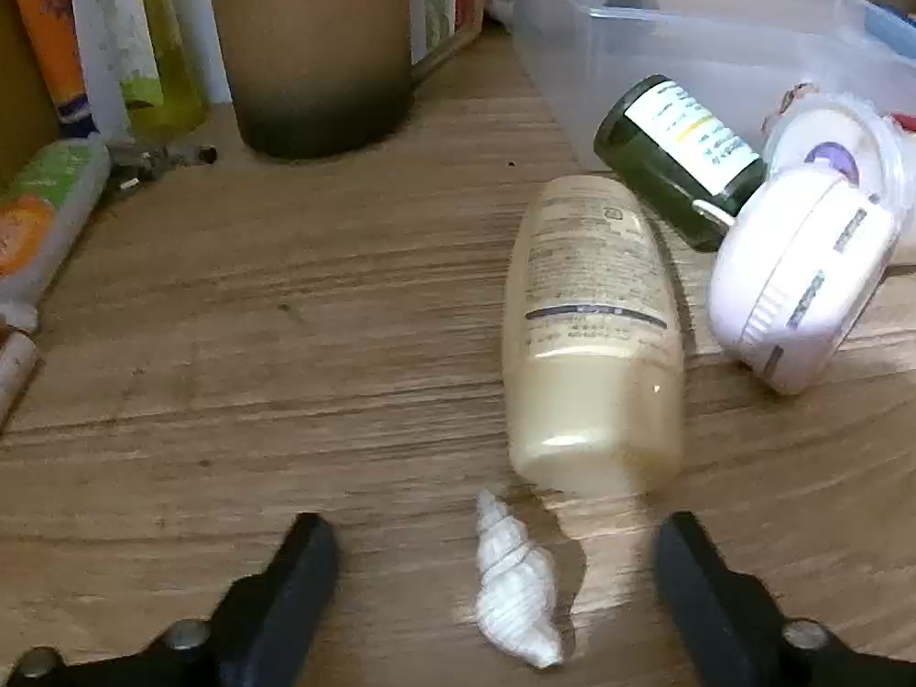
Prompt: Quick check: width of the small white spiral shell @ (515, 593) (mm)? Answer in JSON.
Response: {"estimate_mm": 16}

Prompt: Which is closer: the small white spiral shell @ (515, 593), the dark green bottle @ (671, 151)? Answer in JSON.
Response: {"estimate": "small white spiral shell"}

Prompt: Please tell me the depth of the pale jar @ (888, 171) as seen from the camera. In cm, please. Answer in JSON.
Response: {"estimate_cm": 14.1}

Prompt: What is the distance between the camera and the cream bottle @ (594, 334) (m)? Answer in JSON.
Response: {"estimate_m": 0.130}

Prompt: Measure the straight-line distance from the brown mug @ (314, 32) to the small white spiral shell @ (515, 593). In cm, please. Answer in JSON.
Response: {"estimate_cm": 20.5}

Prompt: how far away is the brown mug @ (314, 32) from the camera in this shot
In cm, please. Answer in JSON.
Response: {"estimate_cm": 18.0}

